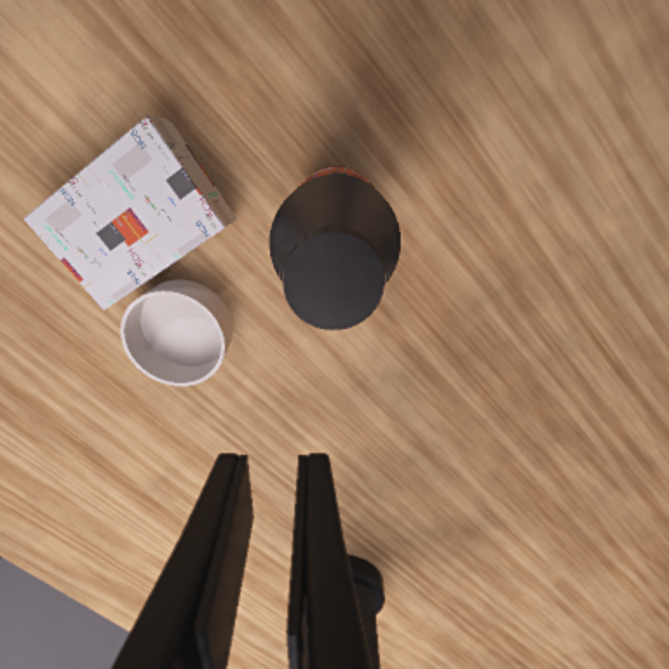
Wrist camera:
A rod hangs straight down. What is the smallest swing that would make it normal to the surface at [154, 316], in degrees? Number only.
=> 0
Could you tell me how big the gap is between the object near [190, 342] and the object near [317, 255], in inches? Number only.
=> 3.1
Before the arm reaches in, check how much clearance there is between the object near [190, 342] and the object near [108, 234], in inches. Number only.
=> 0.2
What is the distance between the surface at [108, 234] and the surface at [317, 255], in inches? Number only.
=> 7.4
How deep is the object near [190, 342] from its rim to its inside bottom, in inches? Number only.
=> 1.0
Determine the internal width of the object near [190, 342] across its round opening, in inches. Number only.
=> 2.7
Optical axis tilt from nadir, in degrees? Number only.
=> 25
